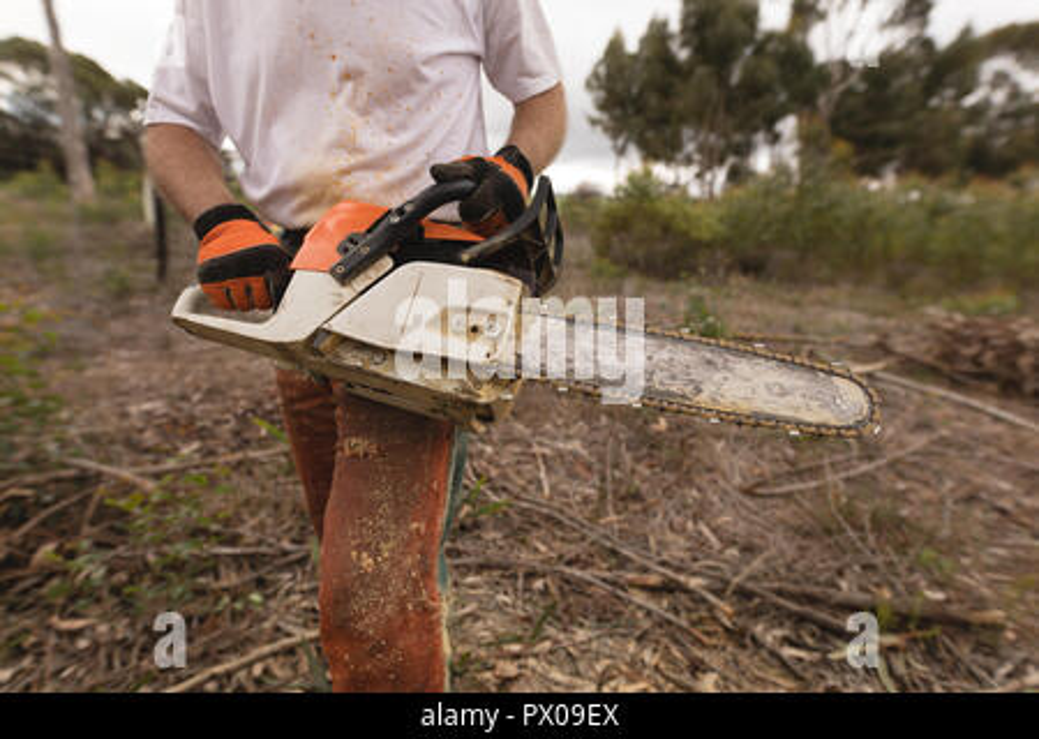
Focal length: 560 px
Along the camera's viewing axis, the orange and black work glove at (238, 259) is 696 mm out.
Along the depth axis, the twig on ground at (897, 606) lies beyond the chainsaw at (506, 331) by 656 mm.
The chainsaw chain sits 708 mm from the camera.
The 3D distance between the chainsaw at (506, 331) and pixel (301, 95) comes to 456 mm.
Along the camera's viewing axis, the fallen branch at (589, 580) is 1304 mm out.
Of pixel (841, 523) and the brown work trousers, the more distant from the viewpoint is pixel (841, 523).
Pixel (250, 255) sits 699 mm from the camera.
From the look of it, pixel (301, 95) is 753 mm from the camera.
